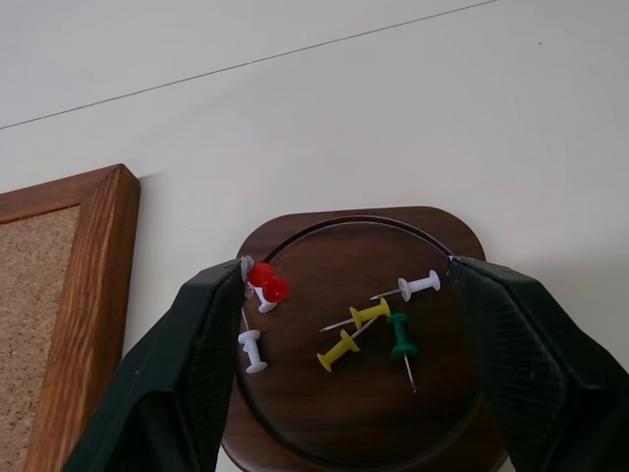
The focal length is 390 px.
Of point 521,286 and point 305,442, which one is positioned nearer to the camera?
point 521,286

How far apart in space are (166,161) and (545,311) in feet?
0.612

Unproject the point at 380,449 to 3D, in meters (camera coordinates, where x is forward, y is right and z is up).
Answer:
(0.111, 0.021, -0.062)

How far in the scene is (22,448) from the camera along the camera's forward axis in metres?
0.128

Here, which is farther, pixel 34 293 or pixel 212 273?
pixel 34 293

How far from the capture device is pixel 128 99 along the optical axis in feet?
0.790

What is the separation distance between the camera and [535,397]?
2.58 inches

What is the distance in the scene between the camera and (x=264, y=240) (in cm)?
15.4

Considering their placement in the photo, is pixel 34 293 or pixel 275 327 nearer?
pixel 275 327

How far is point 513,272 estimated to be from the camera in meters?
0.084

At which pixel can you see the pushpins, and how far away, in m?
(370, 321), 0.131 m

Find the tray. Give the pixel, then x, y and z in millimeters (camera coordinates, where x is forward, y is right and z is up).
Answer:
[364, 433], at (114, 17, -59)

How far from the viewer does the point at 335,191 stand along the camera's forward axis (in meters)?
0.175

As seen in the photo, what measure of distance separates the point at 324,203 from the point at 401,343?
0.240 ft

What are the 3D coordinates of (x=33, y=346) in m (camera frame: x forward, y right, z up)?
(0.148, -0.106, -0.043)

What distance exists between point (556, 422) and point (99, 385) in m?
0.139

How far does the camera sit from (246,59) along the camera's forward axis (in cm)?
24.4

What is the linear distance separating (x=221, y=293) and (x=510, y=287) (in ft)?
0.186

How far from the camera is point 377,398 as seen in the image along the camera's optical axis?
0.388 feet
